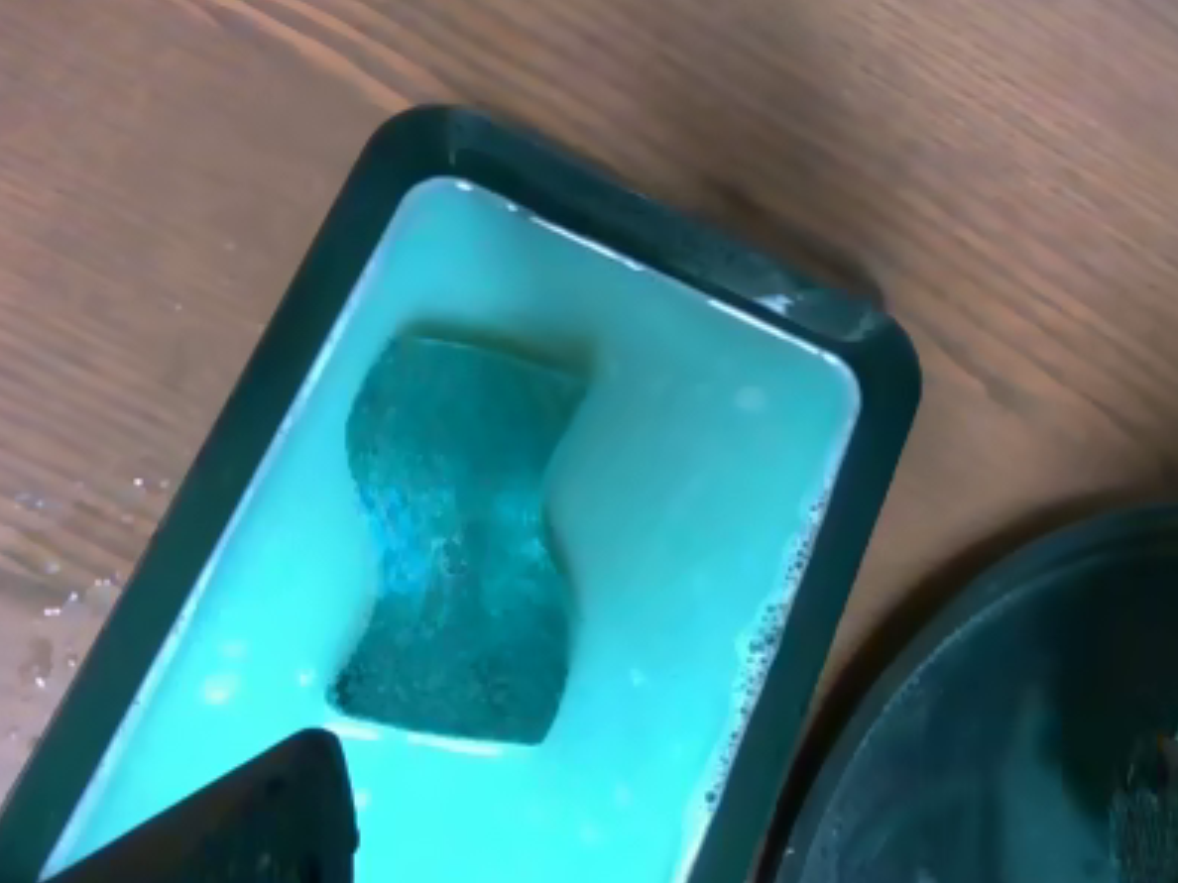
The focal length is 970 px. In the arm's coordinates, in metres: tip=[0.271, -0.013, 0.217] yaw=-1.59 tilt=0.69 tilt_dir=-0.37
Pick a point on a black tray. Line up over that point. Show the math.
Black tray: at (944, 869)
Going straight down, the gripper lands at: (542, 678)
Offset right in the picture: about 0.140 m
Offset up in the picture: about -0.065 m
Picture right, in the arm's axes = (cos(yaw), sin(yaw)) = (cos(-1.59), sin(-1.59)) = (-0.019, -1.000)
Picture up, in the arm's axes = (-sin(yaw), cos(yaw)) = (1.000, -0.019)
Move = offset right * picture right + offset up * picture up = 0.140 * (-0.019, -1.000) + (-0.065) * (1.000, -0.019) = (-0.068, -0.139) m
Target = tip + move = (0.271, -0.013) + (-0.068, -0.139) = (0.203, -0.152) m
Distance to move = sqrt((-0.068)^2 + (-0.139)^2) = 0.155 m
Lined up to begin with (within 0.02 m)? 0.155 >= 0.02, so no
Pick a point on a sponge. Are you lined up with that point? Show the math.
Sponge: at (453, 670)
Going straight down, the gripper lands at: (542, 678)
Offset right in the picture: about -0.025 m
Offset up in the picture: about 0.003 m
Picture right, in the arm's axes = (cos(yaw), sin(yaw)) = (cos(-1.59), sin(-1.59)) = (-0.019, -1.000)
Picture up, in the arm's axes = (-sin(yaw), cos(yaw)) = (1.000, -0.019)
Move = offset right * picture right + offset up * picture up = -0.025 * (-0.019, -1.000) + 0.003 * (1.000, -0.019) = (0.003, 0.025) m
Target = tip + move = (0.271, -0.013) + (0.003, 0.025) = (0.274, 0.012) m
Distance to move = sqrt(0.003^2 + 0.025^2) = 0.025 m
Lined up (within 0.02 m)? 0.025 >= 0.02, so no
